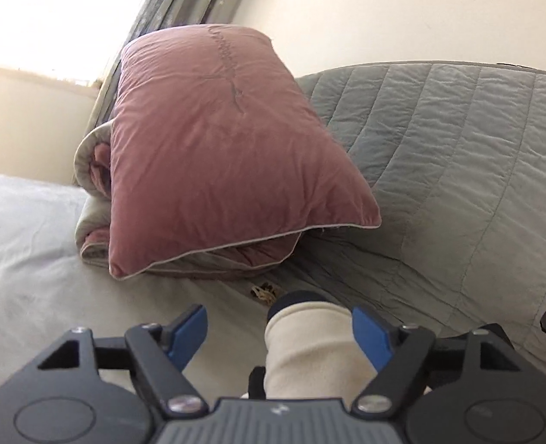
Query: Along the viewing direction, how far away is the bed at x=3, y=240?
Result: ~42.1 centimeters.
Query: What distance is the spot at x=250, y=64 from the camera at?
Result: ~51.6 centimeters.
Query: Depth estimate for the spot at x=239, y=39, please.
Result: ~57.9 centimeters.
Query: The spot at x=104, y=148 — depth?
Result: ~52.0 centimeters.
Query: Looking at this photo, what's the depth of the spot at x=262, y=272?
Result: ~66.8 centimeters.
